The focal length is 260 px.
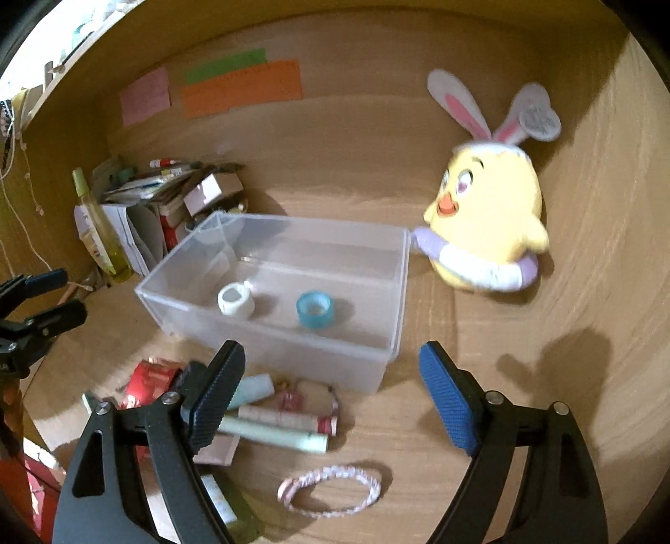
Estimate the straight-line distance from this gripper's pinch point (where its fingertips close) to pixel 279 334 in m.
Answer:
0.06

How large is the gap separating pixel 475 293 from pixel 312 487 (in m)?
0.28

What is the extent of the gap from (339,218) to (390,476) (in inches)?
14.25

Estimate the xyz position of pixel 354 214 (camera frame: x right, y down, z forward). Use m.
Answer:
(0.038, -0.101, 0.403)

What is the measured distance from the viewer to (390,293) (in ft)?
0.99

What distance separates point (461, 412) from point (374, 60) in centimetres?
36.8

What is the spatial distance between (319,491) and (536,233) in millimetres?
266

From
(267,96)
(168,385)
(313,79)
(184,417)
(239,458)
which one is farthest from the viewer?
(267,96)

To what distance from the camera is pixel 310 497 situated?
0.465 ft

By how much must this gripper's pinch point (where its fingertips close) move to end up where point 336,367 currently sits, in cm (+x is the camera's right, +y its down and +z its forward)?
(0.4, 3.4, 6.6)

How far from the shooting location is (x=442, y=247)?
0.23 meters

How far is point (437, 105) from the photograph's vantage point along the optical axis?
26.4 cm

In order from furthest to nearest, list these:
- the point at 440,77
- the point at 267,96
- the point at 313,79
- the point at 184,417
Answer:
the point at 267,96 → the point at 313,79 → the point at 440,77 → the point at 184,417

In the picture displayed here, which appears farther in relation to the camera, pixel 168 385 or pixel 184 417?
pixel 168 385

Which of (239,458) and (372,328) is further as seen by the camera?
(372,328)

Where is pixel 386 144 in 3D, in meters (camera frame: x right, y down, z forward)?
(0.078, -0.185, 0.320)

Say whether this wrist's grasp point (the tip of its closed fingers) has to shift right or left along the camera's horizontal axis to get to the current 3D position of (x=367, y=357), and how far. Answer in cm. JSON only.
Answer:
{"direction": "right", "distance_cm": 2.4}

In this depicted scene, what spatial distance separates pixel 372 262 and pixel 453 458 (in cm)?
23.5

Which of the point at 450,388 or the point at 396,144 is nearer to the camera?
the point at 450,388

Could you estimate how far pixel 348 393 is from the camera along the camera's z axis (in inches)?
8.37

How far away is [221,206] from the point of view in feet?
1.22

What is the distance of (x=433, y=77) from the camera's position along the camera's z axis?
23.0 cm

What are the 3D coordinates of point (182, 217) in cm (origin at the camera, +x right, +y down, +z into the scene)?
(-24.1, -9.8, 36.3)

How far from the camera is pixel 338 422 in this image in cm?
19.1

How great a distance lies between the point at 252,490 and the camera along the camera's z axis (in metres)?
0.14

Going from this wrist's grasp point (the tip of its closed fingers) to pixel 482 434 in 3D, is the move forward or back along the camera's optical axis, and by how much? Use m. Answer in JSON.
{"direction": "back", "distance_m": 0.076}

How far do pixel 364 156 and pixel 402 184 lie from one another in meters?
0.07
